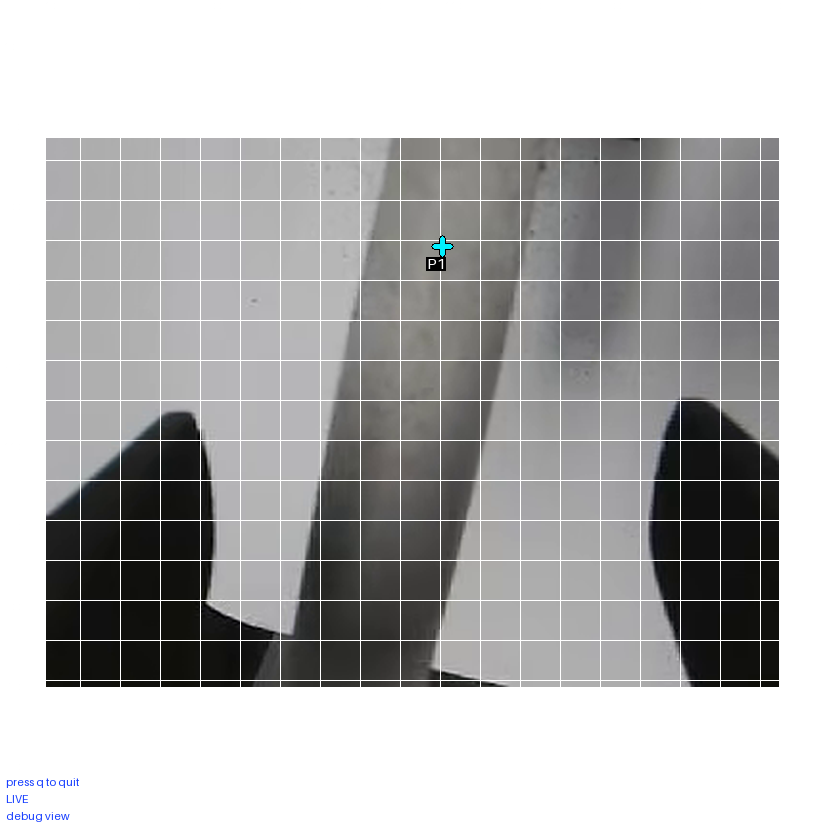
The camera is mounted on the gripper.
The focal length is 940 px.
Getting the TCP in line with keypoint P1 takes 0.1 cm to the right and 3.5 cm up.
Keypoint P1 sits 10.3 cm from the camera.
